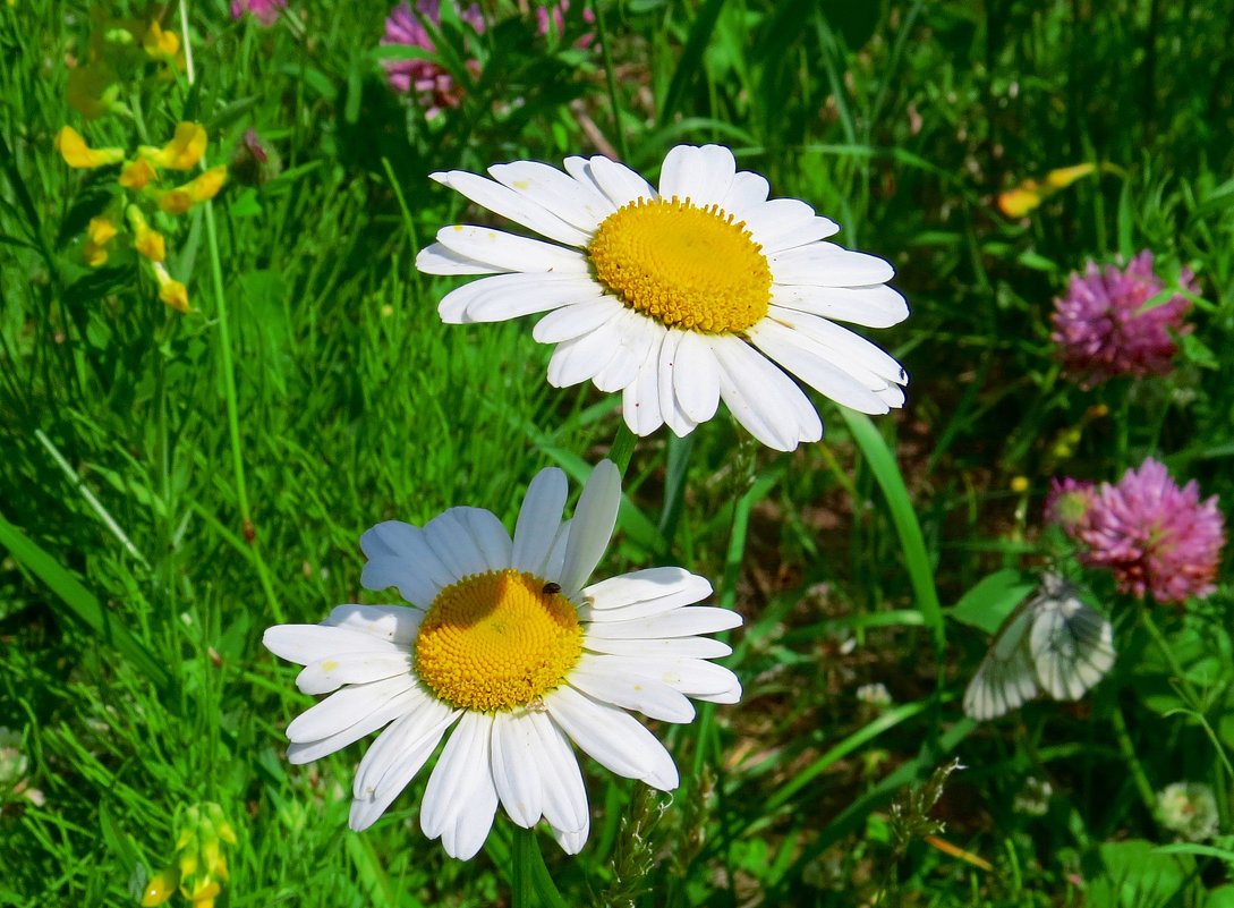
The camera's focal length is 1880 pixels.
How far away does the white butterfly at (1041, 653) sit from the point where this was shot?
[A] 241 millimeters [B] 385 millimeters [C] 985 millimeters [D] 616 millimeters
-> A
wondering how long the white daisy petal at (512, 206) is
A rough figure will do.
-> 17 millimeters
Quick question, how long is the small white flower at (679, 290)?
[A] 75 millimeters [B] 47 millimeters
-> B
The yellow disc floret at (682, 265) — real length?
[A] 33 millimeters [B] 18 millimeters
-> B
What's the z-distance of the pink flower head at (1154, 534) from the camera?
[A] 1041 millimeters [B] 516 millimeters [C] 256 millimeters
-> C
